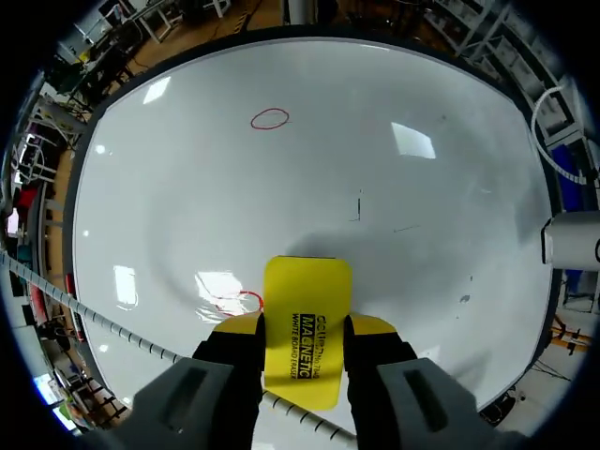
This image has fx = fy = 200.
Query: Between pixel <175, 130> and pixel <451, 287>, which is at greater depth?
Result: pixel <175, 130>
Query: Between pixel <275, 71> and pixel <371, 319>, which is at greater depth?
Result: pixel <275, 71>
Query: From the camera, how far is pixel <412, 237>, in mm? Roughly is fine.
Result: 145
